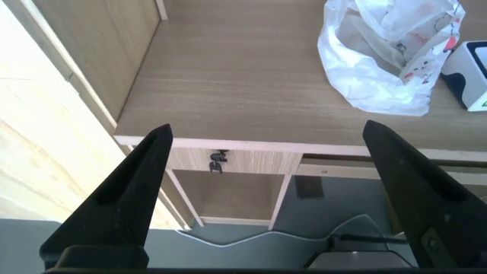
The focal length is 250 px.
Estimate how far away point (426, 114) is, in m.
0.434
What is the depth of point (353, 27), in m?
0.538
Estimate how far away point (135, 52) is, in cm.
46.6
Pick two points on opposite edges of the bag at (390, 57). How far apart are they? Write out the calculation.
Physical size ~ 21.6 cm
Opposite edges: (320, 57), (446, 57)
Apparent size = 446 - 320 = 126 px
